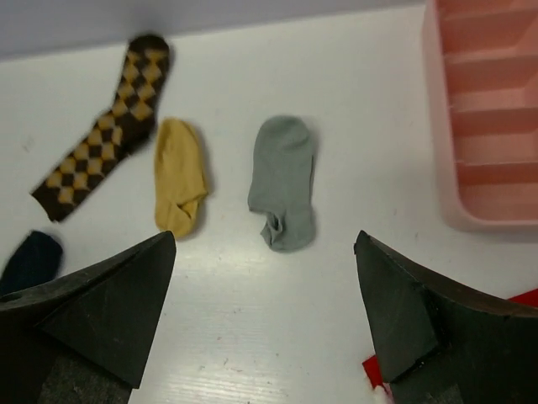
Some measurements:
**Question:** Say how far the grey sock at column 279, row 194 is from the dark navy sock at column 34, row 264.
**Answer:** 0.357 m

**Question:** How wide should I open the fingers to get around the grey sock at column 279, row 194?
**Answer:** 0.075 m

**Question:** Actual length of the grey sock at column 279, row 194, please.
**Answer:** 0.167 m

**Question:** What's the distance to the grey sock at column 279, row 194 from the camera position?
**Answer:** 0.416 m

